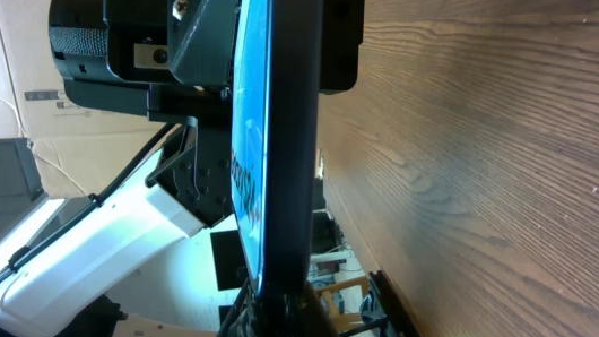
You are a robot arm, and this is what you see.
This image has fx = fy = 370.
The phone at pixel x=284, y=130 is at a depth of 5.2cm.
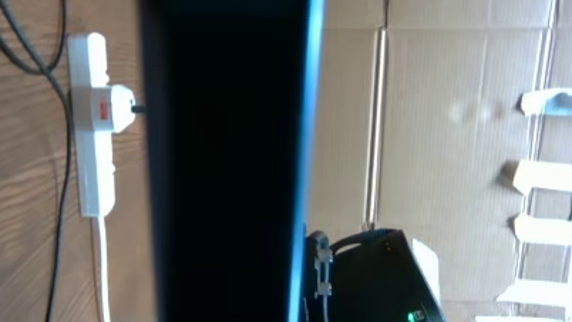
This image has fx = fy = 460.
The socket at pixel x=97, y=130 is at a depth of 47.5cm.
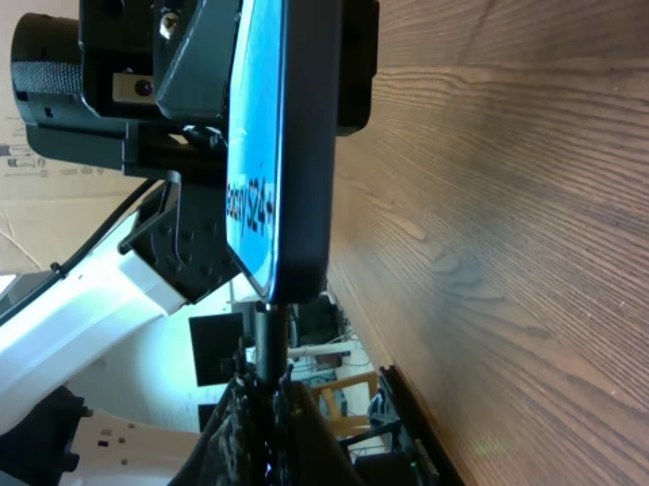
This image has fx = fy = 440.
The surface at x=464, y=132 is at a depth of 37.0cm.
